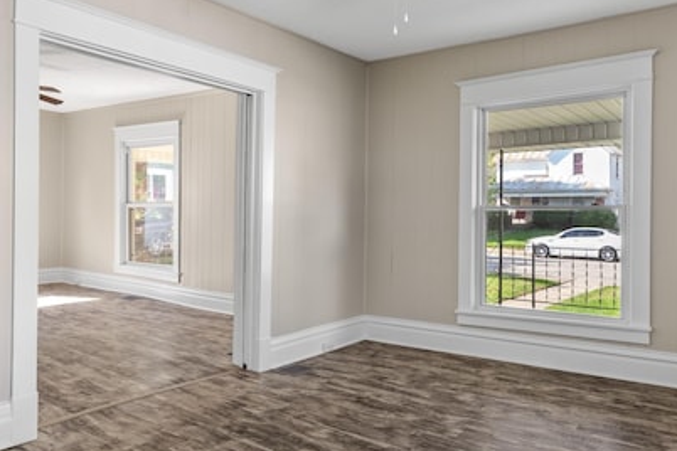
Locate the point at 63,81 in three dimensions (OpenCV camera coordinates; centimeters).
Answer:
(-328, -172, 663)

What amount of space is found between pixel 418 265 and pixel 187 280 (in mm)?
3334

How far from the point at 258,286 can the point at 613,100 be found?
10.1ft

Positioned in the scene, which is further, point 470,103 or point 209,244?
point 209,244

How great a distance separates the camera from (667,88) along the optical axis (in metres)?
3.87

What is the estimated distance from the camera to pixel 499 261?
476cm

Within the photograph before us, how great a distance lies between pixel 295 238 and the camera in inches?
182

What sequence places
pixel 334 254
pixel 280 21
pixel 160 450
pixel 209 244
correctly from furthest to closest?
pixel 209 244
pixel 334 254
pixel 280 21
pixel 160 450

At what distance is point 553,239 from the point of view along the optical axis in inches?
177

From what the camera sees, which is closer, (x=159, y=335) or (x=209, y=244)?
(x=159, y=335)

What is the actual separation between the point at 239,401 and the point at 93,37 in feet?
7.79

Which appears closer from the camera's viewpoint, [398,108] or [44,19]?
[44,19]

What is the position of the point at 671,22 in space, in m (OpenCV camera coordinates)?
(2.35, -1.43, 3.85)

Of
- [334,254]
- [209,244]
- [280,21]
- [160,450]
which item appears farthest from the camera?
[209,244]

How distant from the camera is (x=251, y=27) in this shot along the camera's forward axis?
418 centimetres

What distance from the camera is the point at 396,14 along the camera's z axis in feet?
13.2

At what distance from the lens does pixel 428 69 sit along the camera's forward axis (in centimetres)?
500

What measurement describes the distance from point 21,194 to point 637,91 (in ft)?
13.3

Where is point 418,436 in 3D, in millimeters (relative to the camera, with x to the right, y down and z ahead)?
(434, 1142, 3017)

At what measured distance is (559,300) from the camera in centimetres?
444

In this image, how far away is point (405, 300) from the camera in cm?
516

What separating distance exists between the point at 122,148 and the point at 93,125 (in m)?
0.83

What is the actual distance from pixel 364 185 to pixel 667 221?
2.58m
